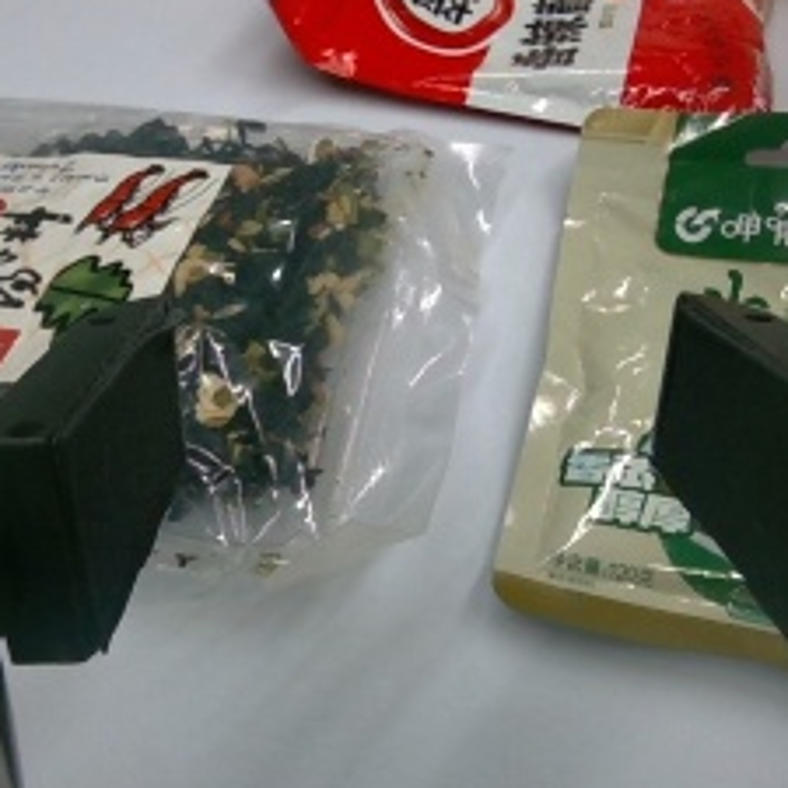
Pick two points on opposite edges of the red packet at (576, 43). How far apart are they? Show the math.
Real size ≈ 18.5 cm
Endpoints: (292, 43), (761, 43)
Apparent size = 761 - 292 = 469 px
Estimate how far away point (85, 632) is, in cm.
7.9
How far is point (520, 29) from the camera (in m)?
0.332
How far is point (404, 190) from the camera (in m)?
0.255
